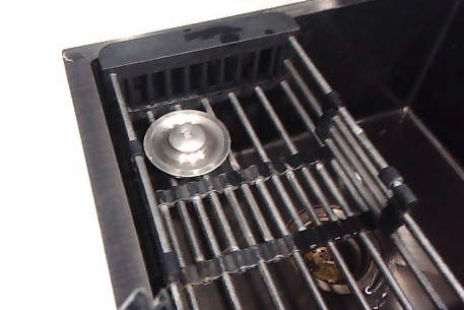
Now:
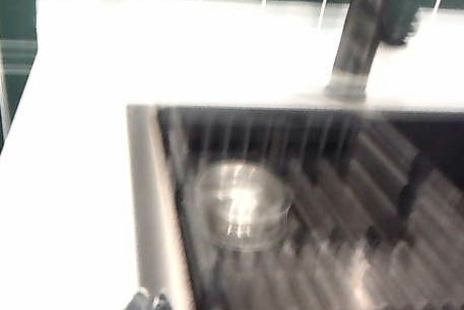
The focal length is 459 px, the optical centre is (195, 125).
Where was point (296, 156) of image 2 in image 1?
[233, 89]
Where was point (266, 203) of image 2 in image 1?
[207, 153]
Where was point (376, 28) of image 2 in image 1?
out of view
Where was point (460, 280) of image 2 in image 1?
[360, 198]
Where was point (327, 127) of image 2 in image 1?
[256, 60]
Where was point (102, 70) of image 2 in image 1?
[36, 41]
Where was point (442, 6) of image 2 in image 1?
out of view
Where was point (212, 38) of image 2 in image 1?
out of view
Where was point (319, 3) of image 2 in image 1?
out of view
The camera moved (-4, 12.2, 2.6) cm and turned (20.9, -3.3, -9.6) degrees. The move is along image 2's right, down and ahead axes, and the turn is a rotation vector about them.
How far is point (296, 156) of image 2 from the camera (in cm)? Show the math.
Match in image 1: (233, 89)
Lens distortion: small
With the camera's turn undone = (233, 89) rotated by (-20.9, 3.3, 9.6) degrees = (253, 270)
Parallax in y = 270 - 156 = 114 px
Pixels from centre = 270 - 125 = 145 px
Depth = (focal length * move down - pixels from centre * move ahead) / parallax = (459 * 12.2 - 145 * 2.6) / 114 = (5599.8 - 377) / 114 = 5222.8 / 114 = 45.8 cm
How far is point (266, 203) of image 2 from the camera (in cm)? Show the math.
Match in image 1: (207, 153)
Lens distortion: small
With the camera's turn undone = (207, 153) rotated by (-20.9, 3.3, 9.6) degrees = (216, 337)
Parallax in y = 337 - 203 = 134 px
Pixels from centre = 337 - 125 = 212 px
Depth = (focal length * move down - pixels from centre * move ahead) / parallax = (459 * 12.2 - 212 * 2.6) / 134 = (5599.8 - 551.2) / 134 = 5048.6 / 134 = 37.7 cm
